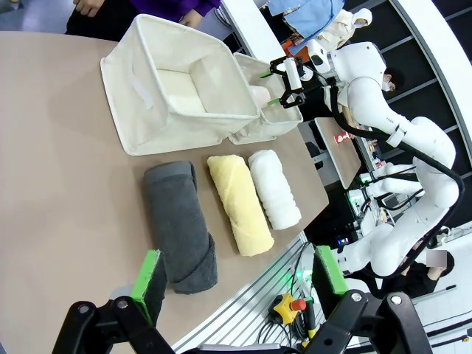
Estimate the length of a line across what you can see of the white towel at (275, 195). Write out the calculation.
True size: about 20.6 cm
Edge pixels: (258, 151), (288, 226)
Apparent size = sqrt((288 - 258)^2 + (226 - 151)^2) = 81 px
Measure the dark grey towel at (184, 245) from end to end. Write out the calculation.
True size: about 19.9 cm
Edge pixels: (163, 165), (197, 291)
Apparent size = sqrt((197 - 163)^2 + (291 - 165)^2) = 131 px
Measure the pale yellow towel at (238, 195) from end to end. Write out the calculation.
True size: about 21.2 cm
Edge pixels: (224, 156), (260, 253)
Apparent size = sqrt((260 - 224)^2 + (253 - 156)^2) = 103 px
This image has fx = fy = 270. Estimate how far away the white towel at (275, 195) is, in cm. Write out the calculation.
Depth = focal length * true size / apparent size = 270 * 20.6 / 81 = 68.7 cm
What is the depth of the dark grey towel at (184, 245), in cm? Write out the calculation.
Depth = focal length * true size / apparent size = 270 * 19.9 / 131 = 41.0 cm
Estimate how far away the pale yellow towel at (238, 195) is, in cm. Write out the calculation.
Depth = focal length * true size / apparent size = 270 * 21.2 / 103 = 55.6 cm
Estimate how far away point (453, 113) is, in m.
3.030
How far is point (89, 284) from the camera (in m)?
0.305
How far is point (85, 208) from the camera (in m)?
0.342
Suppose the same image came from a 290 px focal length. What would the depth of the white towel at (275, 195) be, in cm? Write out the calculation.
Depth = focal length * true size / apparent size = 290 * 20.6 / 81 = 73.8 cm
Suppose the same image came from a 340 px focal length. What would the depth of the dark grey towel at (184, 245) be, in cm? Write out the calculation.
Depth = focal length * true size / apparent size = 340 * 19.9 / 131 = 51.6 cm
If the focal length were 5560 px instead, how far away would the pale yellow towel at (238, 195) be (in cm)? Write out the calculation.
Depth = focal length * true size / apparent size = 5560 * 21.2 / 103 = 1144.4 cm
